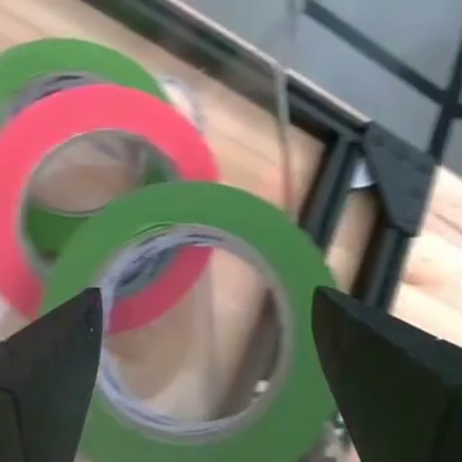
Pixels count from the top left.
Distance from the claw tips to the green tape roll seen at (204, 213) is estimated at 61 mm.
